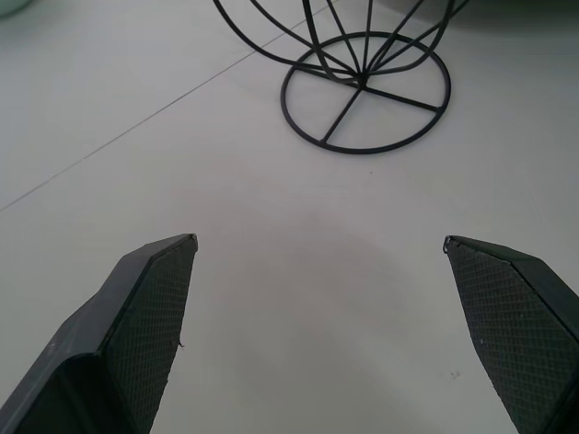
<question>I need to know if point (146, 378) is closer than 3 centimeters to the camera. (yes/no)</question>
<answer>No</answer>
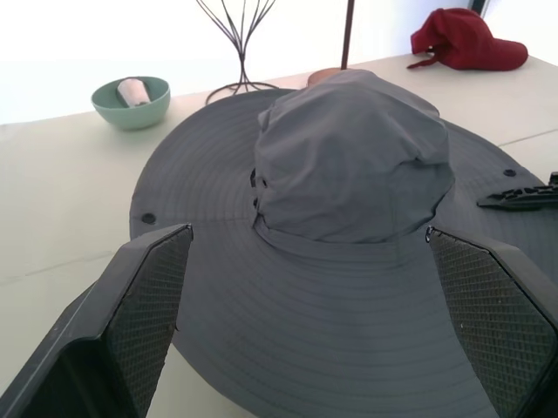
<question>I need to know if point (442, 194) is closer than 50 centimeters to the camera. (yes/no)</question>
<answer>Yes</answer>
